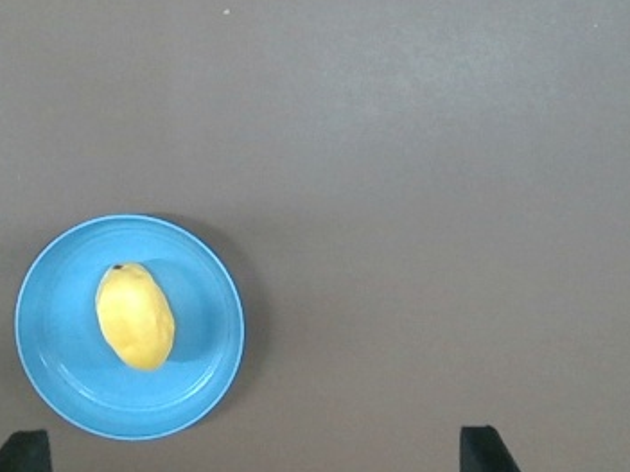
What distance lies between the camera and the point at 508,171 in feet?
1.952

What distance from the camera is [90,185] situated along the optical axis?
59.9 centimetres

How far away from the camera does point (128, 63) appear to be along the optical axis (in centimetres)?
58.3

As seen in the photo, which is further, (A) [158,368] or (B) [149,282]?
(A) [158,368]

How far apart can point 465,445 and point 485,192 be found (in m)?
0.472

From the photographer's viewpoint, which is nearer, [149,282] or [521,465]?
[149,282]

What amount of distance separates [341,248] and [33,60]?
312 mm

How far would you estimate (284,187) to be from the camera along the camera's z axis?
0.598 metres

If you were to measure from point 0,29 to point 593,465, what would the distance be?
0.644 meters

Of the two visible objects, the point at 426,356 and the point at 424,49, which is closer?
the point at 424,49

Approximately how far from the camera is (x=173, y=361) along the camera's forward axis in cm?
61.1

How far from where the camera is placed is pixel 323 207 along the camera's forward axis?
60.1 cm

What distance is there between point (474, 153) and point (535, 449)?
26.9 cm

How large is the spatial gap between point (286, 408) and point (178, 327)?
0.120 meters

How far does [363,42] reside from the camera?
1.901 feet

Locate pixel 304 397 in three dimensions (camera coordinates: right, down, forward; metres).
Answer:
(-0.010, 0.142, 0.625)

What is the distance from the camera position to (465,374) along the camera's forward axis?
0.621 meters

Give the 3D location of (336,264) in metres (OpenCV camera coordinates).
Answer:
(0.018, 0.024, 0.608)

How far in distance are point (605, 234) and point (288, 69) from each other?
308 millimetres

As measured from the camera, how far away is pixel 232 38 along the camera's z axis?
579 millimetres

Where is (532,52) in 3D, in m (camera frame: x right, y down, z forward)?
(0.184, -0.155, 0.580)
